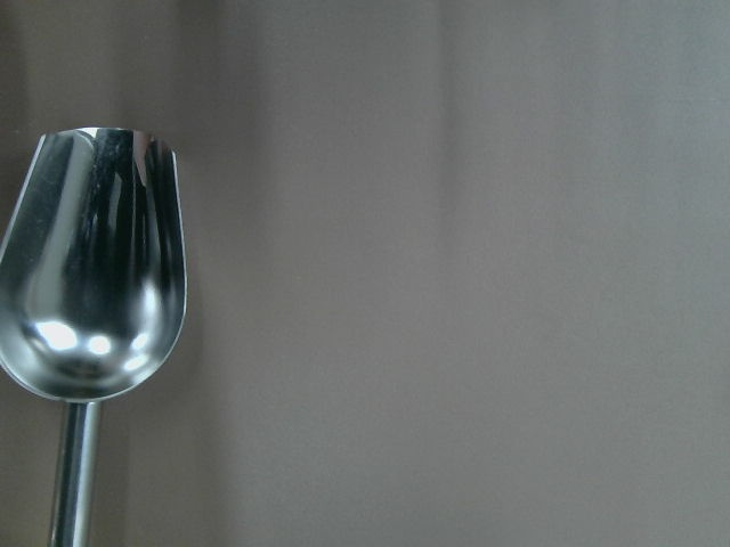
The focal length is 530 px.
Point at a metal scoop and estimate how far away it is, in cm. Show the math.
Location: (92, 253)
Edge pixels: (92, 128), (92, 473)
Size in the image = 473 - 128 = 345 px
Real size: about 18.3 cm
Distance from the camera = focal length * real size / size in the image = 530 * 18.3 / 345 = 28.1 cm
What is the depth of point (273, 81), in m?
0.31
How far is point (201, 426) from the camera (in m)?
0.32
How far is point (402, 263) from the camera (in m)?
0.32
